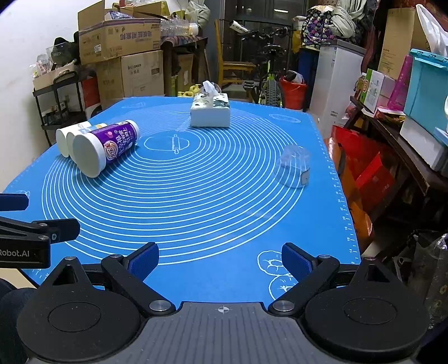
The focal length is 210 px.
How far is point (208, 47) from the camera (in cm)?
177.7
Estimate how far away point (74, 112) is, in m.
1.01
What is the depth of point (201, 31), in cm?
154.3
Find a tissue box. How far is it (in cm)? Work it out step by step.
Location: (206, 115)
Edge pixels: (190, 109), (230, 110)
Size in the image = sqrt((230 - 190)^2 + (110 - 109)^2) = 40 px
Real size: about 8.7 cm
Depth = focal length * real size / size in the image = 210 * 8.7 / 40 = 45.7 cm
